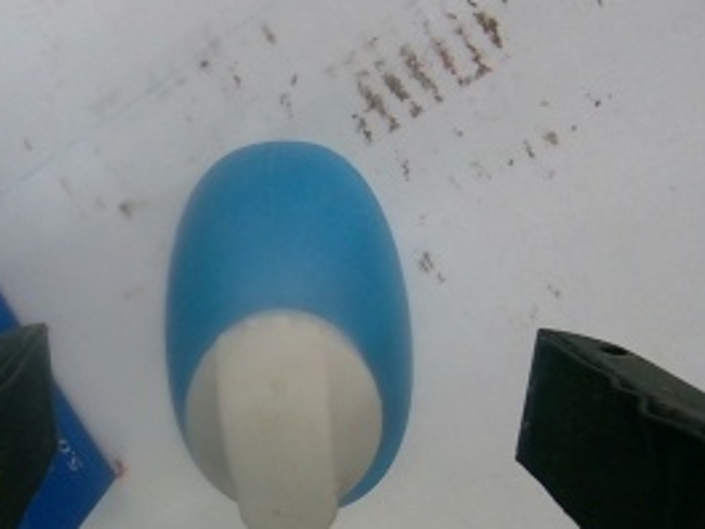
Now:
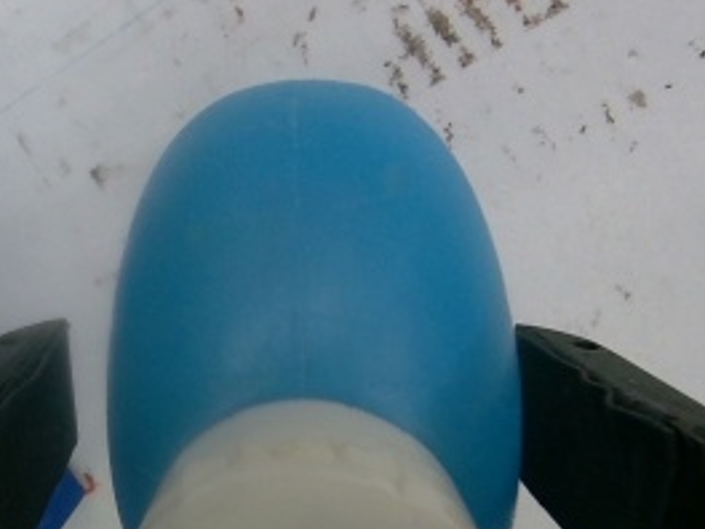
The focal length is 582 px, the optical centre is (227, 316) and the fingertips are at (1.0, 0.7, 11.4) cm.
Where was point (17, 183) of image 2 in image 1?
[60, 216]
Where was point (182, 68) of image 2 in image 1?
[193, 123]
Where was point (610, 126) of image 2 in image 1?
[532, 160]
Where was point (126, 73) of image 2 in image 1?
[148, 128]
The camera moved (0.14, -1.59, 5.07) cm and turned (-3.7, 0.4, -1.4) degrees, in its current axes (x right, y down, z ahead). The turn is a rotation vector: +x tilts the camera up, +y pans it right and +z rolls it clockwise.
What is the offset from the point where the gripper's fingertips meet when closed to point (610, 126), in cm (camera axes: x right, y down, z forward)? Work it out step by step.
Same point in image 1: (532, 160)
Lens distortion: small
Corrected for the turn = (532, 160) rotated by (3.7, -0.4, 1.4) degrees = (537, 127)
Shift in x = 537 - 610 = -73 px
Pixels from centre = 537 - 227 = 310 px
Depth = (focal length × move right - pixels from centre × move ahead) / shift = (582 × 0.14 - 310 × 5.07) / (-73) = (81.48 - 1571.7) / (-73) = -1490.22 / (-73) = 20.4 cm
Right of the camera ≈ 13.6 cm
Down from the camera ≈ -6.7 cm
From the fingertips = (right, down, depth) - fingertips = (13.6, -6.7, 20.4) - (1.0, 0.7, 11.4) = (12.6, -7.4, 9.0) cm
Between the fingers? no
